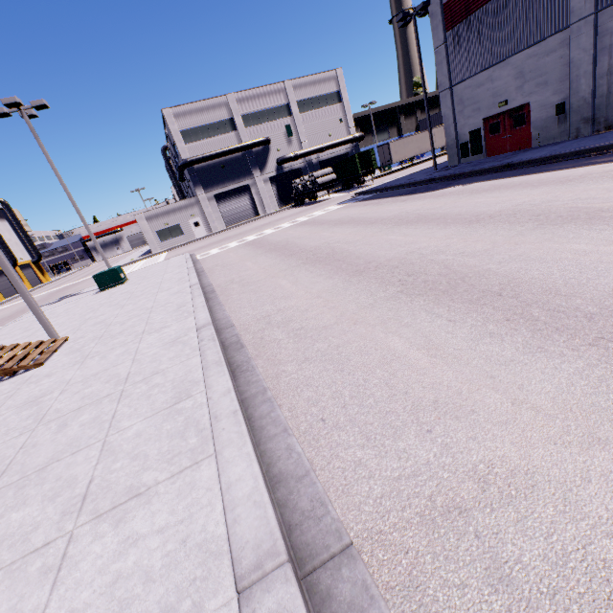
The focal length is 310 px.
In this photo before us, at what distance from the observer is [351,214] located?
685 inches

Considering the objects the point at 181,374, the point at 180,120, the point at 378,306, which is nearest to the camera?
the point at 181,374

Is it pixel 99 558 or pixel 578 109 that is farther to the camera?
pixel 578 109

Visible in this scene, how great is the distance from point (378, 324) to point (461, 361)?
59.6 inches

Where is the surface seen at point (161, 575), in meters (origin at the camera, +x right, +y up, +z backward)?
(-0.95, -1.77, -2.01)

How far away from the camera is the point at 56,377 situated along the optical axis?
6270mm

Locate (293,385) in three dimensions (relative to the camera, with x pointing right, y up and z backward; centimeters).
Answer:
(-17, -102, -397)

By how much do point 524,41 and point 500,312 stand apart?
20559 mm

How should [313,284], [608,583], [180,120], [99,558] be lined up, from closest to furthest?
[608,583] → [99,558] → [313,284] → [180,120]

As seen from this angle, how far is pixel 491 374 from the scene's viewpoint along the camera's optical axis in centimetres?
309

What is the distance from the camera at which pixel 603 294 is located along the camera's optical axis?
3.73 metres

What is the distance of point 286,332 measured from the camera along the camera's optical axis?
5508 millimetres

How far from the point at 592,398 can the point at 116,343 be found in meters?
8.30

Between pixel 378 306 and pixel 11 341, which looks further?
pixel 11 341

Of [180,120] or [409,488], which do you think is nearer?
[409,488]

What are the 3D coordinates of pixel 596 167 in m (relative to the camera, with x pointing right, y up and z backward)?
(9.26, 4.45, -9.80)

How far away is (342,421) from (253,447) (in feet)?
3.00

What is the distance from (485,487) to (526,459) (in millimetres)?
393

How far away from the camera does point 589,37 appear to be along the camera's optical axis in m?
13.8

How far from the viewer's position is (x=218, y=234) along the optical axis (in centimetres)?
3812

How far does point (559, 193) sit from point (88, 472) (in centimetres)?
1148

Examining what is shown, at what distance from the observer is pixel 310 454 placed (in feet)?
9.44

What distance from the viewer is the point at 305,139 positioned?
43.0 meters
